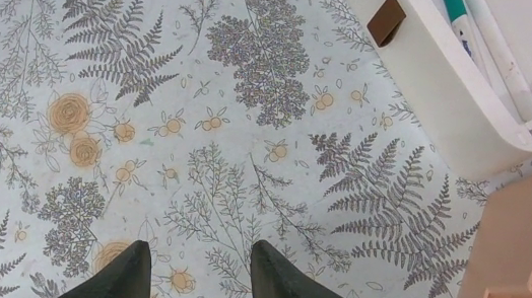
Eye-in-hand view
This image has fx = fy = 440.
The TCP must translate sideways to align with the white marker @ <492, 34>, by 23.0 cm right.
Along where the gripper points, the separation between its tips and the white marker @ <492, 34> is 23.7 cm.
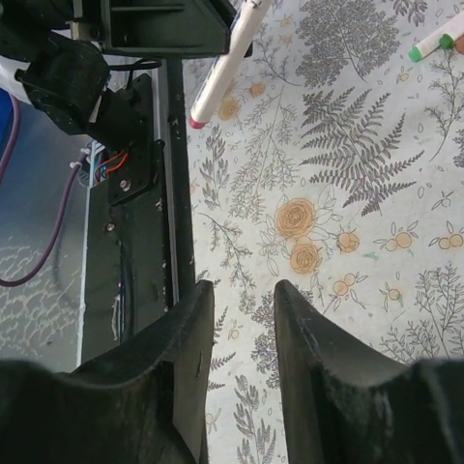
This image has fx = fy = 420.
The TCP must translate sideways to align with the white marker @ <219, 77>, by 1.4 cm left.
Along where the gripper points, the separation between its tips and the white marker @ <219, 77> is 13.3 cm.
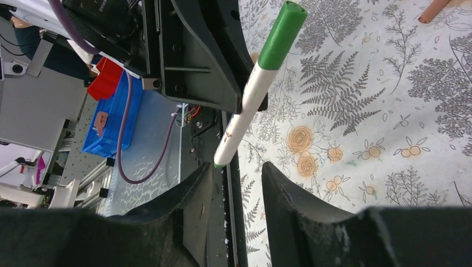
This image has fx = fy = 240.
The TCP must translate sideways to align with the teal marker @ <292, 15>, by 2.4 cm right.
Along where the gripper points, the separation between its tips and the teal marker is 2.4 cm.
